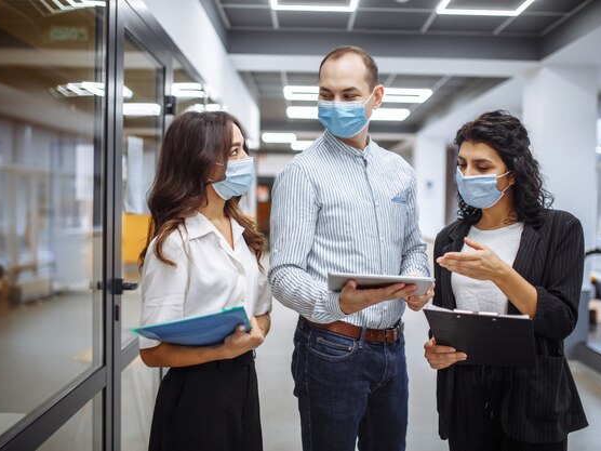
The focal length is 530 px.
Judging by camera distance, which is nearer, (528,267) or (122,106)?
(528,267)

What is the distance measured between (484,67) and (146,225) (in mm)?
3852

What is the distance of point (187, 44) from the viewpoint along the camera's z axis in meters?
3.55

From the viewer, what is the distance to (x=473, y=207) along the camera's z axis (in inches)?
66.8

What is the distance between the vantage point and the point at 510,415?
4.87 feet

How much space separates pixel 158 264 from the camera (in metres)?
1.32

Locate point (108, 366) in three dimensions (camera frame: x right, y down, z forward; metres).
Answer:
(-0.82, 0.60, 2.27)

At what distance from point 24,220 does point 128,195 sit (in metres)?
6.37

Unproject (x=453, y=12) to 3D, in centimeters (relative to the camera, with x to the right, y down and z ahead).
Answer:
(138, -191, 470)

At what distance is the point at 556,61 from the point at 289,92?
4.18m

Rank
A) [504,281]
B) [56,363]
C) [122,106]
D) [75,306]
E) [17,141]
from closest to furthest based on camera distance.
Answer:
[504,281] → [122,106] → [56,363] → [75,306] → [17,141]

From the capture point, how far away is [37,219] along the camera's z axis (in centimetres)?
860

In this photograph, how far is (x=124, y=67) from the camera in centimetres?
251

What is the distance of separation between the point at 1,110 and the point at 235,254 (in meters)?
6.25

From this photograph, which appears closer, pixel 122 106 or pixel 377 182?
pixel 377 182

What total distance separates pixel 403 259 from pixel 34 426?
1291 millimetres

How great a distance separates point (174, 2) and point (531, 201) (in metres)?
2.52

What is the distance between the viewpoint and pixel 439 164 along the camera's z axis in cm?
1207

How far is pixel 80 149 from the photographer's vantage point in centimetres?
711

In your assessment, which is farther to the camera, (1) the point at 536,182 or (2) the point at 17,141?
(2) the point at 17,141

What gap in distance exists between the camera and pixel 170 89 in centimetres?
315

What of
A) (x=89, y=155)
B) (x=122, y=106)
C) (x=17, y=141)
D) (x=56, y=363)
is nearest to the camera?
(x=122, y=106)

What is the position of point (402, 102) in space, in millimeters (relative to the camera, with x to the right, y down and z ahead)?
(1744, -2102, 8942)
